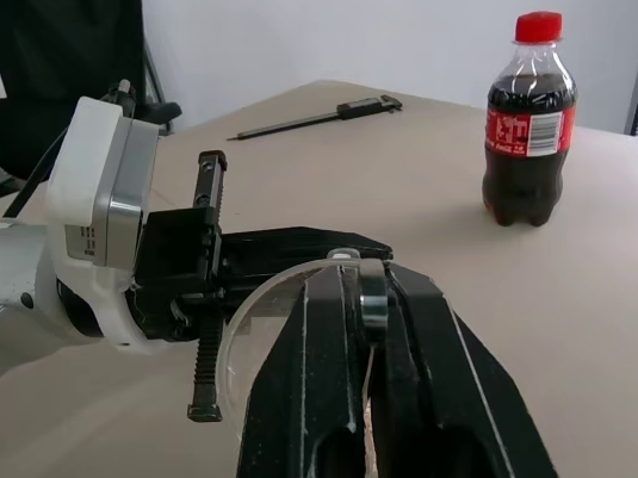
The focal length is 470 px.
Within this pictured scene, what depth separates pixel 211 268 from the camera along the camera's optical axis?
0.174 m

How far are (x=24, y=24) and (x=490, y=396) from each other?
1176 millimetres

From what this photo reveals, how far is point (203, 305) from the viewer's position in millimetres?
184

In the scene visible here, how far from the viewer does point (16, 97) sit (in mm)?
1020

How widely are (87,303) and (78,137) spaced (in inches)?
3.00

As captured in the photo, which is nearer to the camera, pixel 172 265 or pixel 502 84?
pixel 172 265

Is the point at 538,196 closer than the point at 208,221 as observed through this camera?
No

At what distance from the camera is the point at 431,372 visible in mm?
62

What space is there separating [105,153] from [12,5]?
1.065m

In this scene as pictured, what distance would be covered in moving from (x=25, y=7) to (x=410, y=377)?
116.1cm

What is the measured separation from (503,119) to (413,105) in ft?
1.034

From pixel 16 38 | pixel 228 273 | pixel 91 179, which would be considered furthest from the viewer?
pixel 16 38

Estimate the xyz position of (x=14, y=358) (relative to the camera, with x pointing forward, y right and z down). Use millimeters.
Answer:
(201, -133, 52)

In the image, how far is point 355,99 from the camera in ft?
2.215

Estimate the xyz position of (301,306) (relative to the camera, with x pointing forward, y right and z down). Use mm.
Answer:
(76, -3, 11)

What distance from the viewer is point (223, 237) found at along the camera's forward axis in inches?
7.77

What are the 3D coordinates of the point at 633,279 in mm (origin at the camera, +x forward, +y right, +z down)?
(300, 202, 26)

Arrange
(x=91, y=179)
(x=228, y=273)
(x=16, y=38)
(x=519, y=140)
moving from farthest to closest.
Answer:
(x=16, y=38) → (x=519, y=140) → (x=228, y=273) → (x=91, y=179)

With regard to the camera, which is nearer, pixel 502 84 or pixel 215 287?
pixel 215 287

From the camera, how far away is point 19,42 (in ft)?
3.151

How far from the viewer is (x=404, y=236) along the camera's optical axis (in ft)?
1.239

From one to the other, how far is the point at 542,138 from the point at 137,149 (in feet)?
0.890

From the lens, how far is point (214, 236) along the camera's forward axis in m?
0.182
